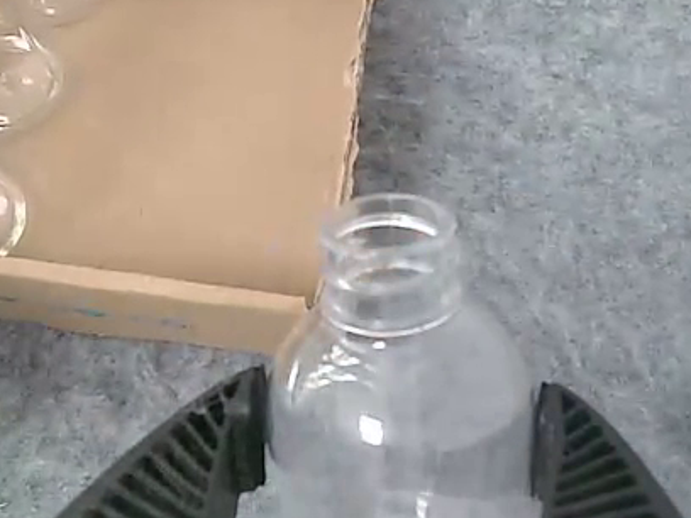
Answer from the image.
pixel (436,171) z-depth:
284 millimetres
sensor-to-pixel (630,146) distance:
290 millimetres
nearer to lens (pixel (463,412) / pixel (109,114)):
pixel (463,412)
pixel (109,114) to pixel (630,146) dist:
197 millimetres
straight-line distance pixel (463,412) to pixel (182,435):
45 millimetres
